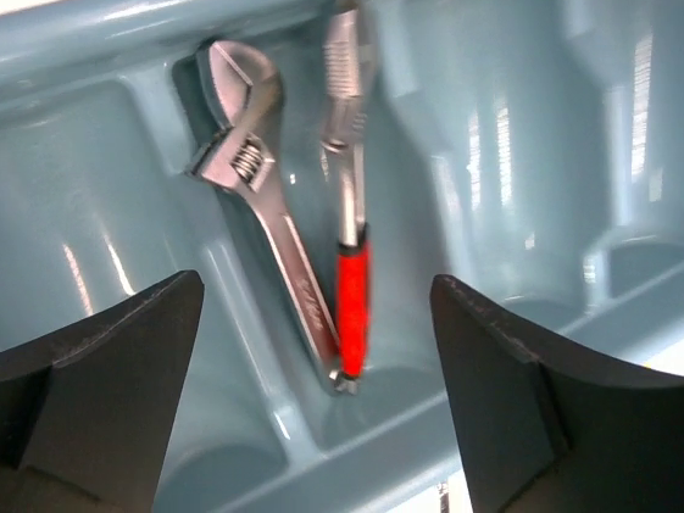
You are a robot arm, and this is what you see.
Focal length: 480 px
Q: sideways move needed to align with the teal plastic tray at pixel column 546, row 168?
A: About 15.1 centimetres right, I think.
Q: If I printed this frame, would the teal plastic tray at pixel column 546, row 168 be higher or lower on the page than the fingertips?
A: The teal plastic tray at pixel column 546, row 168 is higher in the frame.
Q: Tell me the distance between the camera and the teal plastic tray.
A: It's roughly 32.6 centimetres from the lens.
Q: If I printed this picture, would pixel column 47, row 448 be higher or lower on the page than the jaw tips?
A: Pixel column 47, row 448 is lower in the picture.
